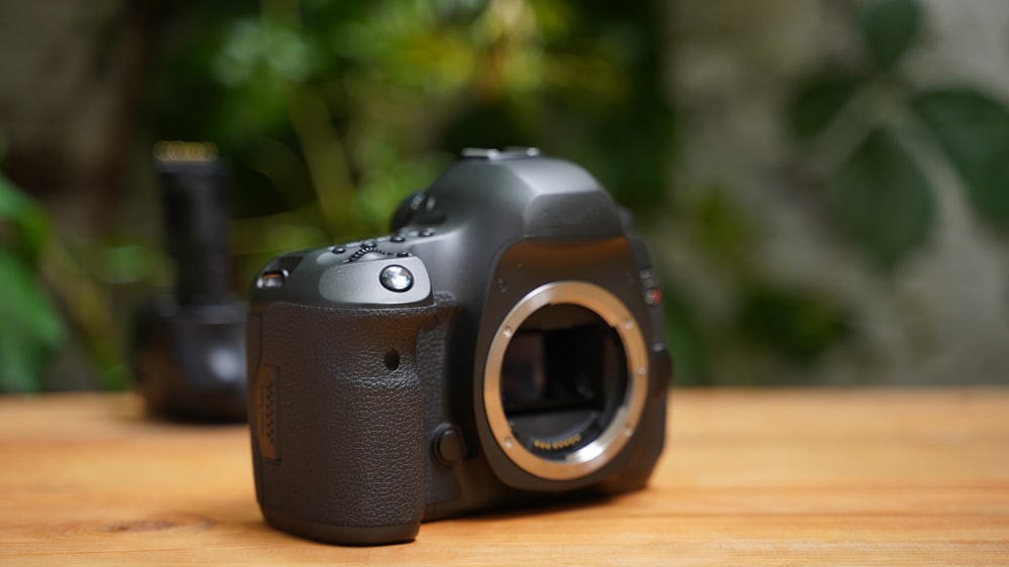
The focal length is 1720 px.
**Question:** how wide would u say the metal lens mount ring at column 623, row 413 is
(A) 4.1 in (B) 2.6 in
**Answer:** (B)

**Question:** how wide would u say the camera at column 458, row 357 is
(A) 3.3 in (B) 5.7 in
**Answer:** (B)

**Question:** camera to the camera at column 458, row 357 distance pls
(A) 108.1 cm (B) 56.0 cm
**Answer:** (B)

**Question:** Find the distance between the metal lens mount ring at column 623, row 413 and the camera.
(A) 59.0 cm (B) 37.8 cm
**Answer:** (A)

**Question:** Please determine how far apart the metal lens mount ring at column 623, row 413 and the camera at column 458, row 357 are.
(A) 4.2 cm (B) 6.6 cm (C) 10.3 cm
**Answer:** (B)

